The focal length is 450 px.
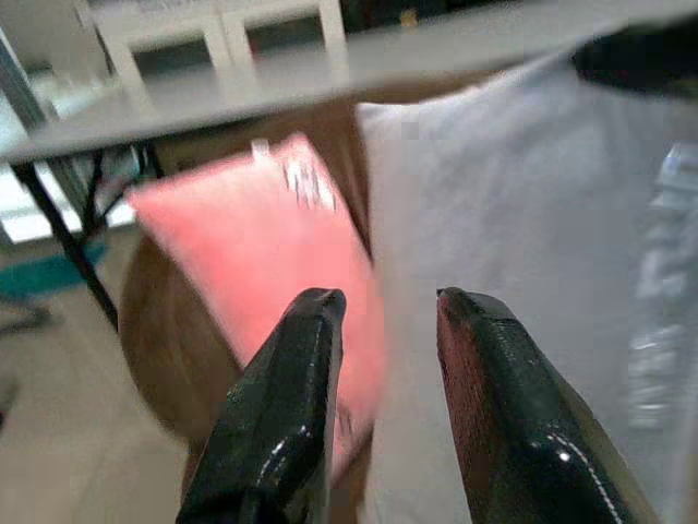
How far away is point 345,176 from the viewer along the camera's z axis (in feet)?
2.28

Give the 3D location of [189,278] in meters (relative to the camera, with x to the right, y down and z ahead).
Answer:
(-0.189, 0.018, 0.510)

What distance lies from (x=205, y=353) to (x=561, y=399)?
0.55 m

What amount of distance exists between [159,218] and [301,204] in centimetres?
16.6

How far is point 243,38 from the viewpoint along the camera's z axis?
1285mm

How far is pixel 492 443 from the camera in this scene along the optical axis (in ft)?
0.21

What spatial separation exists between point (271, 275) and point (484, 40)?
73.2 centimetres

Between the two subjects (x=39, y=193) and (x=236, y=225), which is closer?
(x=236, y=225)

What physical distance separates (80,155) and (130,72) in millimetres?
596

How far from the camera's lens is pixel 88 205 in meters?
1.02

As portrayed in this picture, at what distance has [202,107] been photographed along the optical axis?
0.91m

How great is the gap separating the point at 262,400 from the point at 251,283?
45.0cm

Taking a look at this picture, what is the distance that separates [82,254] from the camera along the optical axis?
99.2 cm

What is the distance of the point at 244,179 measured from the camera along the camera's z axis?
0.53m

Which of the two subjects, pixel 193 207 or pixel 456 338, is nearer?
pixel 456 338

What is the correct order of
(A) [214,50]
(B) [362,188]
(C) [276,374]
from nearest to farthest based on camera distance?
(C) [276,374] → (B) [362,188] → (A) [214,50]

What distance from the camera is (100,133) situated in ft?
2.89

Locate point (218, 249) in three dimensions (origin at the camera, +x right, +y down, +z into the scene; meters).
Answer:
(-0.150, -0.016, 0.493)

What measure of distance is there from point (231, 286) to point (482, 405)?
1.502ft

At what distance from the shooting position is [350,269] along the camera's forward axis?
576 mm

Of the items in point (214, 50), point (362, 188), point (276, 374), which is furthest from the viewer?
point (214, 50)

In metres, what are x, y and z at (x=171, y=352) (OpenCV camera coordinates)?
(-0.226, 0.110, 0.549)

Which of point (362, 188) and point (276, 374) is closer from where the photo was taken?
point (276, 374)
